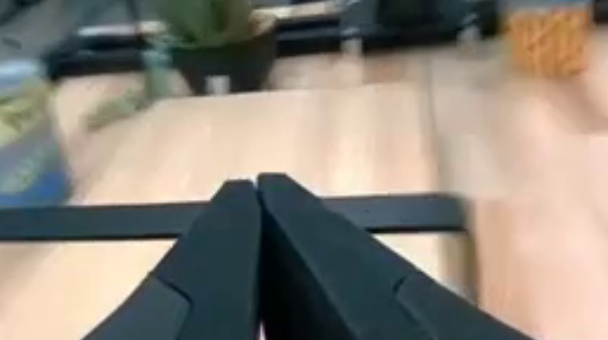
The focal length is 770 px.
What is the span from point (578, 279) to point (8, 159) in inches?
14.01

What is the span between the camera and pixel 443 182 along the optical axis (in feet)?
1.67

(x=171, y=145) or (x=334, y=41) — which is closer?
(x=171, y=145)

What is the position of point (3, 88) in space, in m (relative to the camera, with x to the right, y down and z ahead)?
(-0.208, -0.055, 0.505)

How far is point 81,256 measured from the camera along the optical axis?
1.282 ft

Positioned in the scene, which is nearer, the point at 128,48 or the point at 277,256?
the point at 277,256

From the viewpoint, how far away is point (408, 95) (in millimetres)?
525

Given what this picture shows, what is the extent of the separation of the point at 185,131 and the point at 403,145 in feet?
0.49

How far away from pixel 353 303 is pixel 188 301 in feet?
0.05

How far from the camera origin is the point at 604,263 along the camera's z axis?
419mm

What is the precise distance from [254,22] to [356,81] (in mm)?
103

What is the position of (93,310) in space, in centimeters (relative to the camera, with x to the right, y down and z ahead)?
(-9.6, 6.4, 34.8)

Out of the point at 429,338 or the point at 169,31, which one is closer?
the point at 429,338

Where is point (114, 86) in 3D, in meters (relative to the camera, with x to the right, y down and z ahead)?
(-0.188, -0.083, 0.741)

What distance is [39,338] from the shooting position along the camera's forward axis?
33.5 cm

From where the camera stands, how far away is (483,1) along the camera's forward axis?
725 millimetres

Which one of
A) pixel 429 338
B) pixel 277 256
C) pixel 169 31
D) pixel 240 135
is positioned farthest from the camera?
pixel 169 31

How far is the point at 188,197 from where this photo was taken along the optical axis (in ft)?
1.42

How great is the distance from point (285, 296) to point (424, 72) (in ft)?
2.00

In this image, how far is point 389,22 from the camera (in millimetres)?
741

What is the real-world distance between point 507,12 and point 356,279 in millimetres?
603

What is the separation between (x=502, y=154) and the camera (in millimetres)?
532

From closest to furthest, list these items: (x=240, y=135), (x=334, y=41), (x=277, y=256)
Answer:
(x=277, y=256) → (x=240, y=135) → (x=334, y=41)
